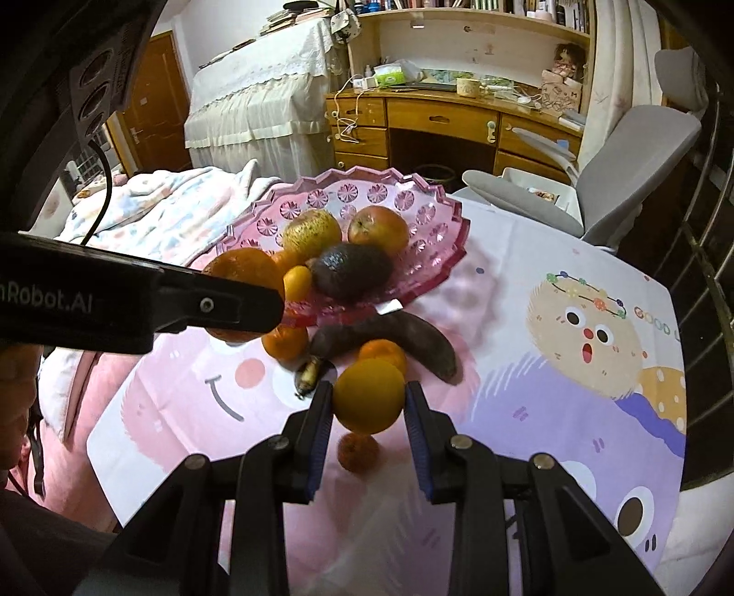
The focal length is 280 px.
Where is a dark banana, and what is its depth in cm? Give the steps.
Pixel: (390, 337)
Endpoints: (318, 329), (454, 351)
Size in pixels = sqrt((454 - 318)^2 + (351 - 329)^2) = 138 px
True size: about 12.5 cm
Distance from the camera = focal length * true size / size in pixels = 280 * 12.5 / 138 = 25.4 cm
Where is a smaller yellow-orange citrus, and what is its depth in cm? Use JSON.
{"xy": [369, 396], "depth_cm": 10.9}
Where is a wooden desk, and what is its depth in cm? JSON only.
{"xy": [436, 119], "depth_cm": 91.3}
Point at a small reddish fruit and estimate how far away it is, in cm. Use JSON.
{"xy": [358, 451], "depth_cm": 18.4}
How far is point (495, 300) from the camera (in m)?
0.286
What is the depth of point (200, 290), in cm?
7.7
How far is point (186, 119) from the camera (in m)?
2.108
